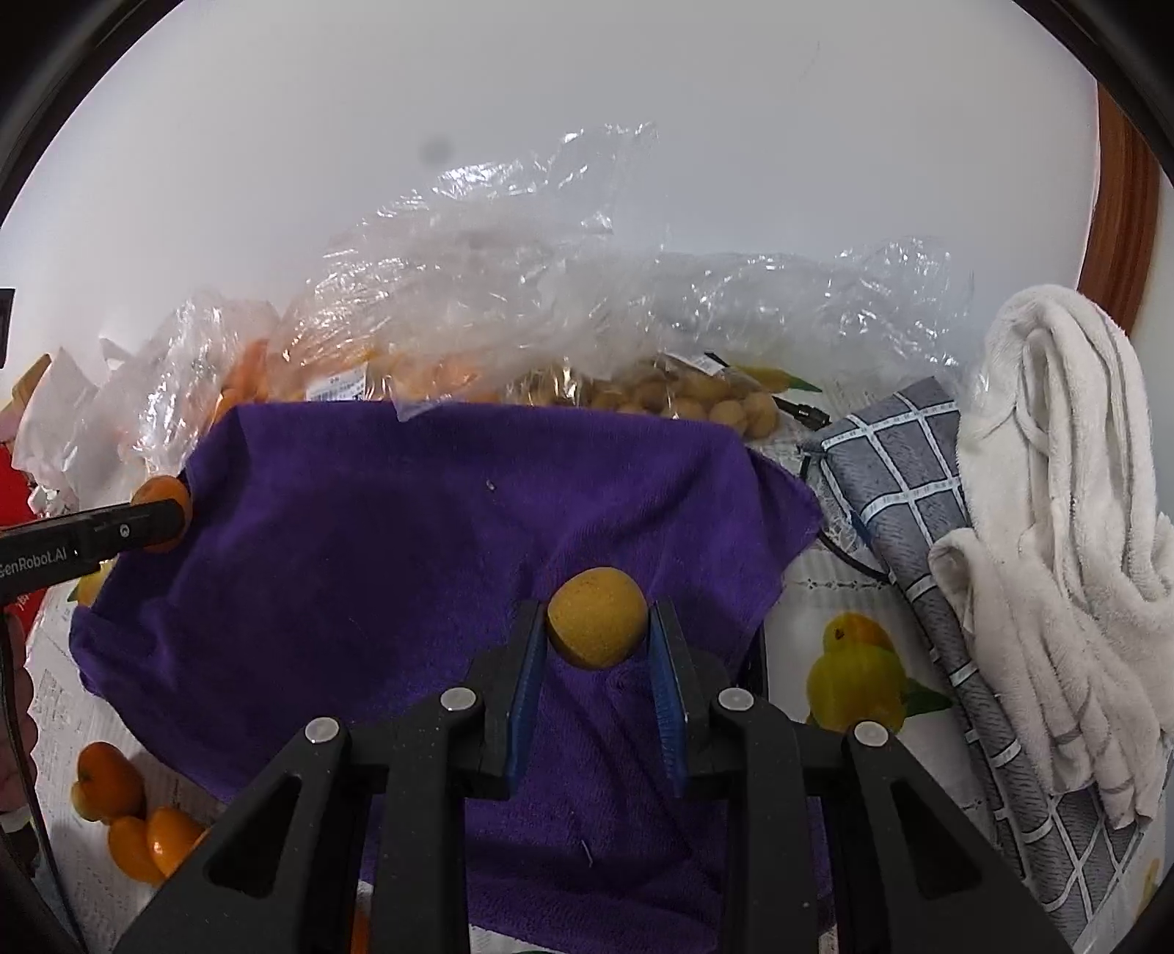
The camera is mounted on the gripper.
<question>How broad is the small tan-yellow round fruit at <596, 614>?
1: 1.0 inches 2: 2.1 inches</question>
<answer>1</answer>
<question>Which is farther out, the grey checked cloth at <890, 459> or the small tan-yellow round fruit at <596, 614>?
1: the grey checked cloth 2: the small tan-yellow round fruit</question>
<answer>1</answer>
